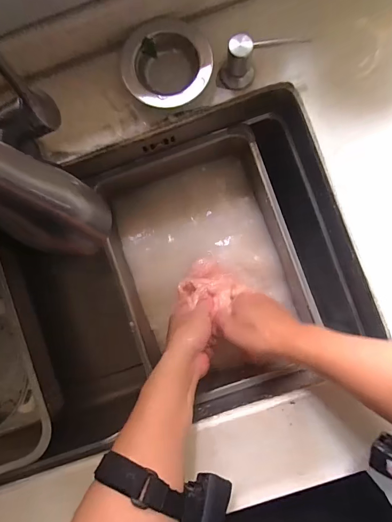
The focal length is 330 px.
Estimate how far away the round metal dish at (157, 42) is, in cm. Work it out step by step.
Edge pixels: (120, 64), (213, 64)
True span ≈ 11.5 cm
Apparent span = 213 - 120 = 93 px
Depth = focal length · true span / apparent span = 330 · 11.5 / 93 = 40.8 cm
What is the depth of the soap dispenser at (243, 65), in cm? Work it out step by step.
Edge pixels: (218, 84), (310, 39)
True span ≈ 11.9 cm
Apparent span = √((310 - 218)² + (84 - 39)²) = 102 px
Depth = focal length · true span / apparent span = 330 · 11.9 / 102 = 38.5 cm
